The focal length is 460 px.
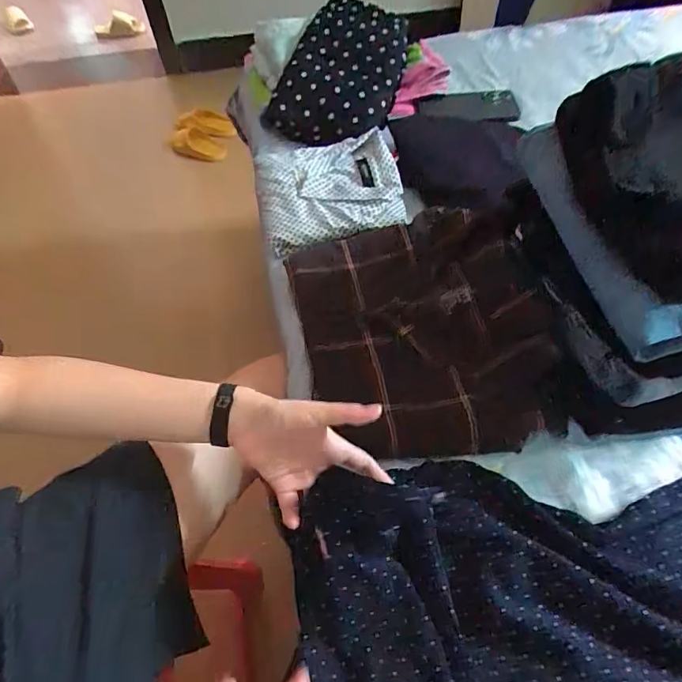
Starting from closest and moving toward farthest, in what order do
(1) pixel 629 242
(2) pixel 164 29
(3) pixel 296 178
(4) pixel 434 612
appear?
(4) pixel 434 612 → (1) pixel 629 242 → (3) pixel 296 178 → (2) pixel 164 29

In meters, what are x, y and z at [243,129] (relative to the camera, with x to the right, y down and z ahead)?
(-0.235, -0.506, 1.098)

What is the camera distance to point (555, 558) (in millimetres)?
396

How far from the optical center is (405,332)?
0.513 meters

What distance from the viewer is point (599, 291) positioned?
46.8 cm

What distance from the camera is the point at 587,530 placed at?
1.323ft

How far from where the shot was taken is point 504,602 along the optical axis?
38.7 cm

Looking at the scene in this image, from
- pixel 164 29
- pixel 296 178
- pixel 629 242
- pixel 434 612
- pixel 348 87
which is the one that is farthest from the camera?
pixel 164 29

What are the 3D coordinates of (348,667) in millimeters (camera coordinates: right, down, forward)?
(6, 260, 366)

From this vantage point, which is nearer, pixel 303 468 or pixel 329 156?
pixel 303 468

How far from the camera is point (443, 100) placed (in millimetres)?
802

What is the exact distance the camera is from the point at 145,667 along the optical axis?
0.380 m

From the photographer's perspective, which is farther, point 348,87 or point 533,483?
point 348,87

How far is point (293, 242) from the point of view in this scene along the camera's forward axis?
623 millimetres

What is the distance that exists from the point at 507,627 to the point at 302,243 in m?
0.478

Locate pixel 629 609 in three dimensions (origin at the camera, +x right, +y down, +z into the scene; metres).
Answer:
(0.228, 0.212, 0.373)

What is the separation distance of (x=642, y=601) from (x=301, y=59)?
849mm

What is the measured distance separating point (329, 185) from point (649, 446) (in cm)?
49.9

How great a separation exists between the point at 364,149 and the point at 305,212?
0.483 feet

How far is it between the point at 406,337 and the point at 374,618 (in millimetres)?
271

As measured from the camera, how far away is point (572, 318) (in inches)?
18.92

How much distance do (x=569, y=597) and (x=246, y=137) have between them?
111.5 centimetres

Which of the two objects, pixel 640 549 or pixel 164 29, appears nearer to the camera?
pixel 640 549
